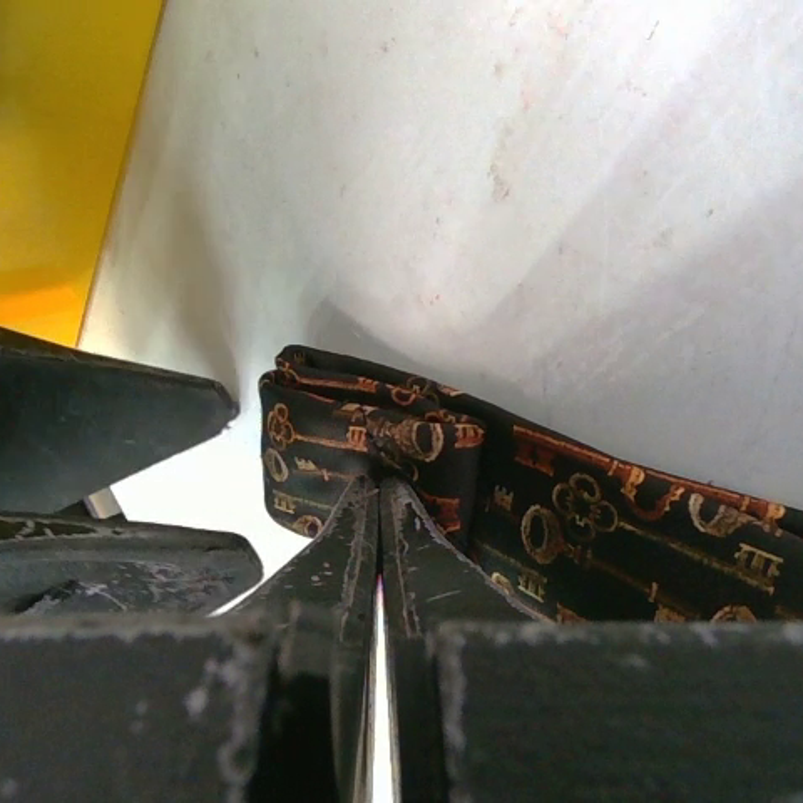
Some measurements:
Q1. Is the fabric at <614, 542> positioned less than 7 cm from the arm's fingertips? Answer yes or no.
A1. Yes

